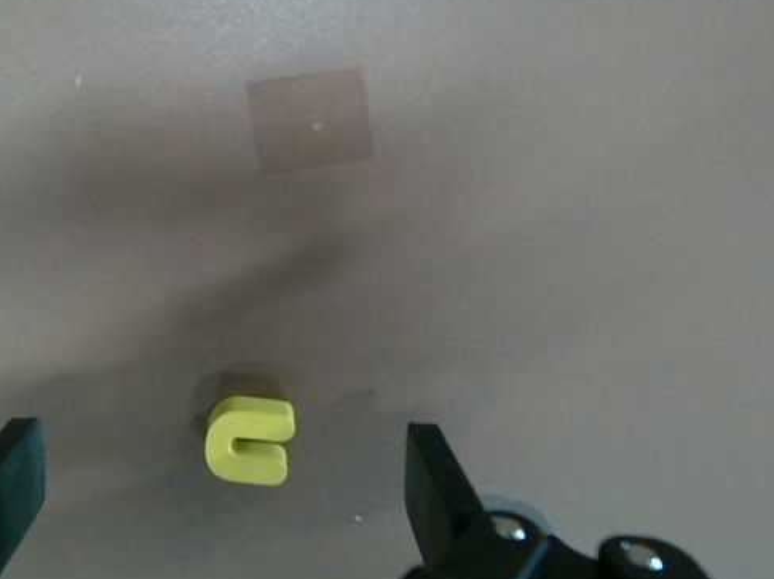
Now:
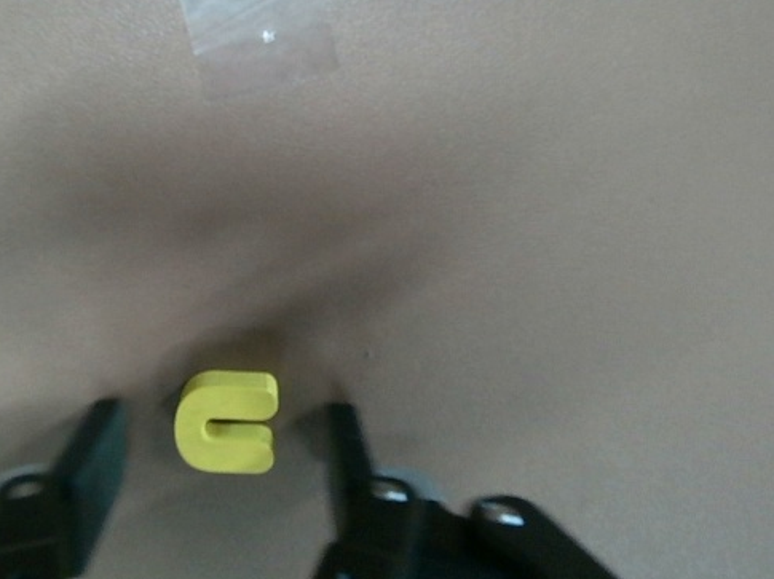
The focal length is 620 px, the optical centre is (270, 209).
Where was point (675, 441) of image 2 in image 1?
[620, 480]
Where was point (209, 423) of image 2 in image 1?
[235, 441]
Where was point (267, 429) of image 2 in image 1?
[282, 449]
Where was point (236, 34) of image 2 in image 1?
[291, 120]
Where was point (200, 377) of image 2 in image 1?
[229, 400]
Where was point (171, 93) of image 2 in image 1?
[230, 164]
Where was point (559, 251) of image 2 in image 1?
[540, 319]
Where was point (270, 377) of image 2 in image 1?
[288, 405]
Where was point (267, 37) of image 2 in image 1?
[316, 125]
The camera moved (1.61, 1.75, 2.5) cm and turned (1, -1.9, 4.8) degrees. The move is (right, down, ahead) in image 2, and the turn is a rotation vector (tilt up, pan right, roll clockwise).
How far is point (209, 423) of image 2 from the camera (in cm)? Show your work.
Same point in image 1: (235, 441)
Lens distortion: small
With the camera's turn undone = (235, 441) rotated by (-1, 1.9, -4.8) degrees = (276, 454)
Disparity in x = 276 − 209 = 67 px
Pixels from centre = 276 − 270 = 6 px
Depth = (focal length × move right − pixels from centre × move ahead) ÷ disparity = (620 × 1.61 − 6 × 2.5) ÷ 67 = (998.2 − 15) ÷ 67 = 983.2 ÷ 67 = 14.7 cm
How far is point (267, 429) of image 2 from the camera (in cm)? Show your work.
Same point in image 1: (282, 449)
Lens distortion: small
With the camera's turn undone = (282, 449) rotated by (-1, 1.9, -4.8) degrees = (323, 459)
Disparity in x = 323 − 267 = 56 px
Pixels from centre = 323 − 270 = 53 px
Depth = (focal length × move right − pixels from centre × move ahead) ÷ disparity = (620 × 1.61 − 53 × 2.5) ÷ 56 = (998.2 − 132.5) ÷ 56 = 865.7 ÷ 56 = 15.5 cm
